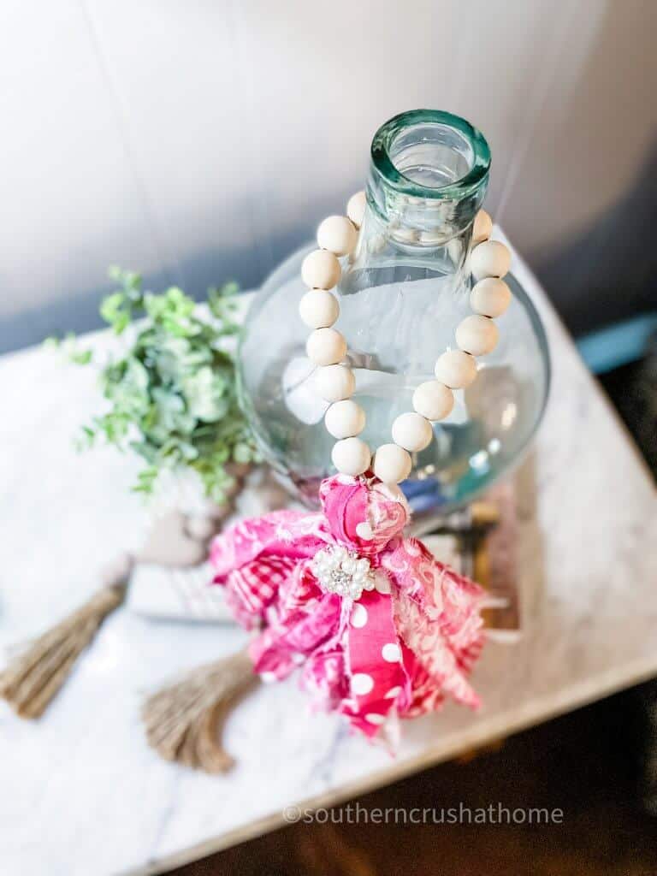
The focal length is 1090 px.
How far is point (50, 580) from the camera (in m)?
0.874
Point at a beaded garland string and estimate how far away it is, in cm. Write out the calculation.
Location: (446, 364)
Endpoints: (357, 475), (480, 212)
Apparent size = √((480 - 357)² + (475 - 212)²) = 290 px
Actual size ≈ 16.2 cm
Distance from the camera = focal length × actual size / apparent size = 1090 × 16.2 / 290 = 60.9 cm
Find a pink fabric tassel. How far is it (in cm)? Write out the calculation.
Location: (350, 632)
Endpoints: (236, 524), (478, 701)
Apparent size = √((478 - 236)² + (701 - 524)²) = 300 px
Actual size ≈ 18.2 cm
Distance from the camera = focal length × actual size / apparent size = 1090 × 18.2 / 300 = 66.1 cm
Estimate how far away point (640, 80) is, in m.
0.954
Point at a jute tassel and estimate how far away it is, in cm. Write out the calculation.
Location: (198, 713)
Endpoints: (164, 758), (245, 650)
Apparent size = √((245 - 164)² + (758 - 650)²) = 135 px
Actual size ≈ 10.1 cm
Distance from the camera = focal length × actual size / apparent size = 1090 × 10.1 / 135 = 81.5 cm
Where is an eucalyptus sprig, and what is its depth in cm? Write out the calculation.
Location: (172, 384)
Endpoints: (139, 275), (216, 501)
Apparent size = √((216 - 139)² + (501 - 275)²) = 239 px
Actual size ≈ 18.2 cm
Distance from the camera = focal length × actual size / apparent size = 1090 × 18.2 / 239 = 83.0 cm
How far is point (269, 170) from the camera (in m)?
0.914
